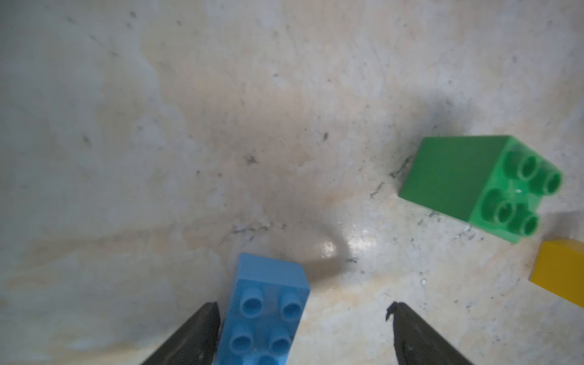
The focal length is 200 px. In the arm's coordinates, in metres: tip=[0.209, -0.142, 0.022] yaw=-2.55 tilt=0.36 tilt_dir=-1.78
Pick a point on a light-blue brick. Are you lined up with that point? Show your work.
Light-blue brick: pixel (265, 316)
Going straight down, the gripper lands at: (299, 308)
Gap right in the picture ~ -0.016 m
Gap up in the picture ~ 0.006 m (as if seen from straight overhead; perspective puts the point's pixel below the landing spot)
Picture right, in the arm's axes = (cos(yaw), sin(yaw)) = (cos(-2.55), sin(-2.55)) = (-0.830, -0.558)
Picture up, in the arm's axes = (-sin(yaw), cos(yaw)) = (0.558, -0.830)
Move = gap right * picture right + gap up * picture up = -0.016 * (-0.830, -0.558) + 0.006 * (0.558, -0.830) = (0.017, 0.004) m
Target = tip + move = (0.209, -0.142) + (0.017, 0.004) = (0.226, -0.138) m
Length of the move = sqrt(0.017**2 + 0.004**2) = 0.017 m
Lined up (within 0.02 m)? 0.017 < 0.02, so yes
